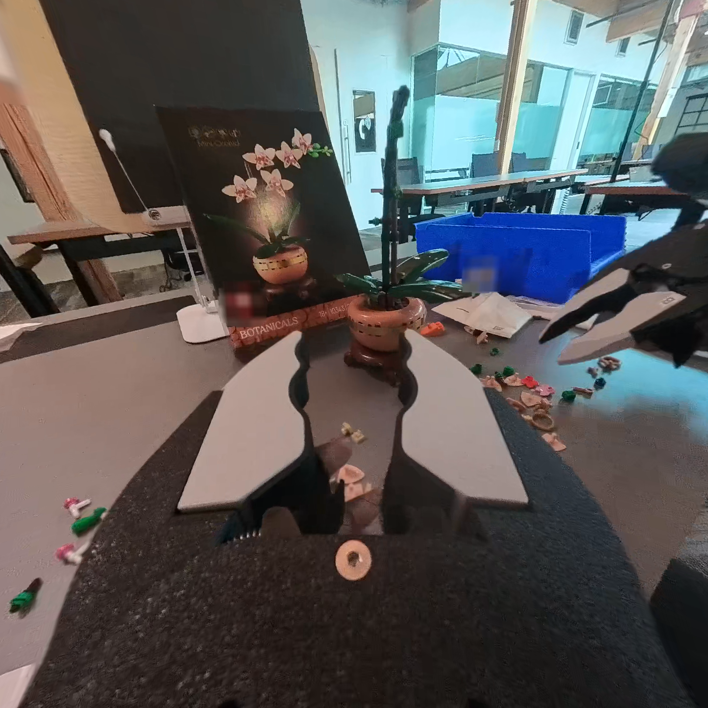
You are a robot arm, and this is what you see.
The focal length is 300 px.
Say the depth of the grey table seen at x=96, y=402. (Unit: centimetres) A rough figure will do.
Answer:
I'd say 31 centimetres.
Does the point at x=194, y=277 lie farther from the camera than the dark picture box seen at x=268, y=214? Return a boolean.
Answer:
True
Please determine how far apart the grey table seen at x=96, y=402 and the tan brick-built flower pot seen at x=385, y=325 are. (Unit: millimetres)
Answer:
Approximately 309 millimetres.
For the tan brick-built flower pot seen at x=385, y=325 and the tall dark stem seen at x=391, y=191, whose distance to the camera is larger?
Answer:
The tan brick-built flower pot is more distant.
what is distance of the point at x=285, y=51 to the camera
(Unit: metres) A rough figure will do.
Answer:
I'd say 0.40 metres.
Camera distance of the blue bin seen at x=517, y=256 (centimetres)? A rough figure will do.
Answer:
Depth: 46 centimetres.
